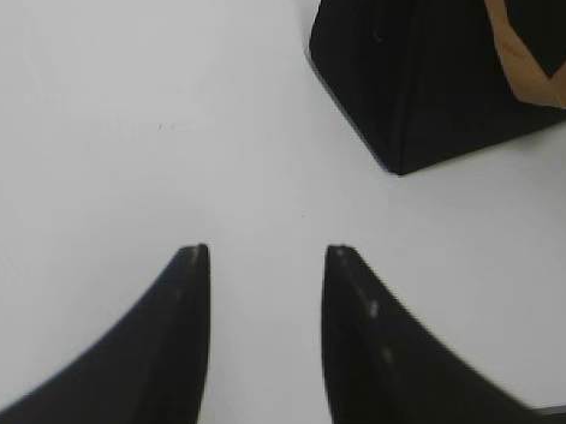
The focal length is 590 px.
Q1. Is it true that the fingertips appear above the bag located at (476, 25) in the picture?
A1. No

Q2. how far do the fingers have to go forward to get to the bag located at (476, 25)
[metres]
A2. Approximately 0.275 metres

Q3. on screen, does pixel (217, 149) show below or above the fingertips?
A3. Above

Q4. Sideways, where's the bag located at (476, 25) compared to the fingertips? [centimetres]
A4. Right by 13.6 centimetres

